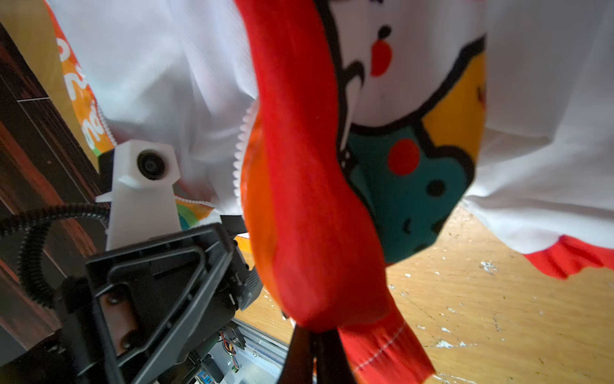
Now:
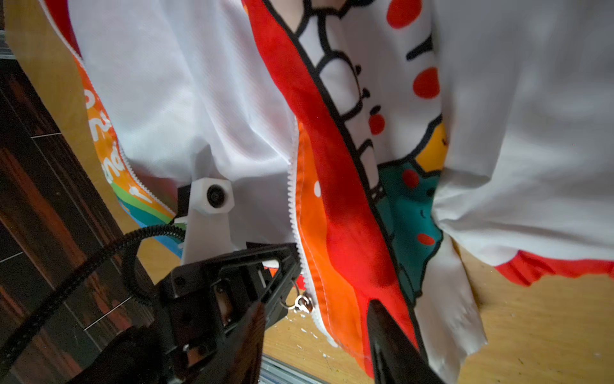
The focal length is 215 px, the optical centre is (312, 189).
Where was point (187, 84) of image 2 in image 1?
[169, 31]
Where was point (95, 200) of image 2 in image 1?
[89, 171]
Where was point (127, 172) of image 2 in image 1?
[106, 135]
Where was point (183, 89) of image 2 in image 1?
[165, 38]
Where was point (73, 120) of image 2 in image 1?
[58, 82]
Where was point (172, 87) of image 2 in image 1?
[154, 35]
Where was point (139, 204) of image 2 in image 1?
hidden
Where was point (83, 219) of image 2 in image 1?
[78, 190]
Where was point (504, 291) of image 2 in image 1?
[534, 285]
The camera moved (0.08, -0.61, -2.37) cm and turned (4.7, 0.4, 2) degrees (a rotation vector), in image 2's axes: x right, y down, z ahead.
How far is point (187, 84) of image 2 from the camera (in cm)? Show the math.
Match in image 1: (169, 31)
Lens distortion: small, but non-square pixels can throw off triangulation
Depth by eye ≈ 20.4 cm
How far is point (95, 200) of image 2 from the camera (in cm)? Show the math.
Match in image 1: (89, 171)
Lens distortion: small
Without the rotation = (89, 171) rotated by (-4.7, -0.4, -2) degrees = (86, 196)
Shift in x = 86 - 95 = -9 px, too small to triangulate
Depth by eye ≈ 60.3 cm
